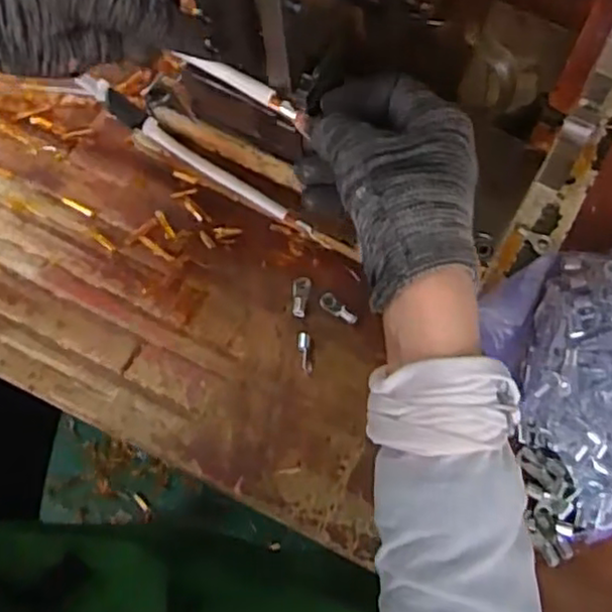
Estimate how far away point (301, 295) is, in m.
0.477
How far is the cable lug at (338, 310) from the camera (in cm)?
47.8
